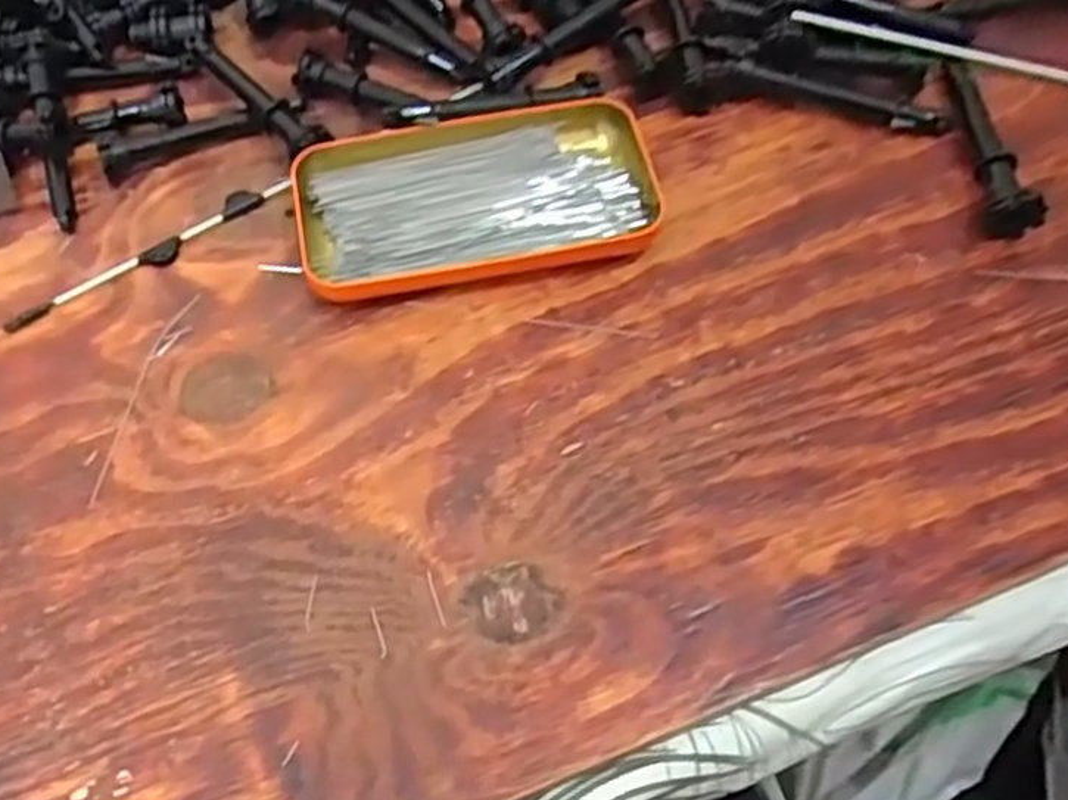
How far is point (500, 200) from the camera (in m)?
0.398
